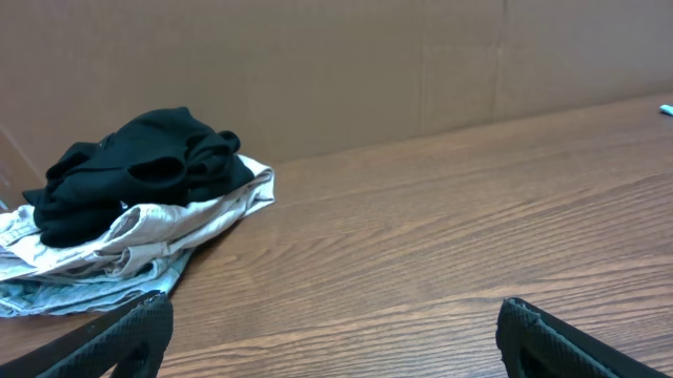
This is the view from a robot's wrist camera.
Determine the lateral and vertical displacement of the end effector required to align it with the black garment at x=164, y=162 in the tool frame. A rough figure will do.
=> 166 mm to the left / 47 mm down.
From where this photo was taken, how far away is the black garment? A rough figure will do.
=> ~326 mm.
